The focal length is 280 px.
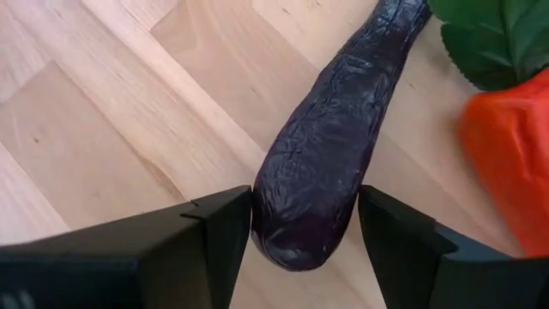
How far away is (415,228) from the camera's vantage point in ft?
0.236

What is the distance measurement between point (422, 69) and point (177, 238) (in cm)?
13.2

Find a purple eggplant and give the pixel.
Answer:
(334, 146)

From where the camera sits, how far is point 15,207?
136mm

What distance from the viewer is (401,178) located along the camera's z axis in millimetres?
126

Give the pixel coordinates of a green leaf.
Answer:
[496,41]

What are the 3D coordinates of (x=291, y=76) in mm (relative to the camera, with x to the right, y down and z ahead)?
(9, -37, 135)

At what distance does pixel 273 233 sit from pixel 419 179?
7.5cm

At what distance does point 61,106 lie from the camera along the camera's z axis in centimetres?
14.1

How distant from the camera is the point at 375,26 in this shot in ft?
0.384

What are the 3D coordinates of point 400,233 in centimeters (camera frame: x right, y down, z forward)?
(3.6, 2.2, 7.7)

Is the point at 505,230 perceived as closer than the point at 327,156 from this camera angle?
No

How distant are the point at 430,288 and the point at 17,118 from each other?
19.3 centimetres

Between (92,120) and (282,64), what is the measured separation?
100 millimetres

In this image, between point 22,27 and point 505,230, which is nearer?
point 505,230

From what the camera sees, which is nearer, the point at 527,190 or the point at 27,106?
the point at 527,190

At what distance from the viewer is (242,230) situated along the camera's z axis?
0.092m

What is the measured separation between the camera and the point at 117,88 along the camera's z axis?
140mm

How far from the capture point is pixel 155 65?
0.462ft
